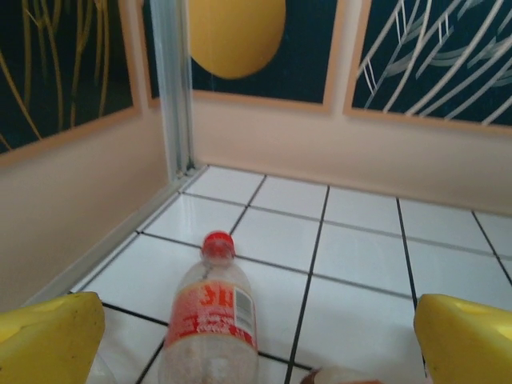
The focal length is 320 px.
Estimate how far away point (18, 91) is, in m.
0.288
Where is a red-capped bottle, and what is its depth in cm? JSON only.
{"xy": [210, 321], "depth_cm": 19.5}
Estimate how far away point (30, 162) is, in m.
0.309
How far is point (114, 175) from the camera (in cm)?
42.7
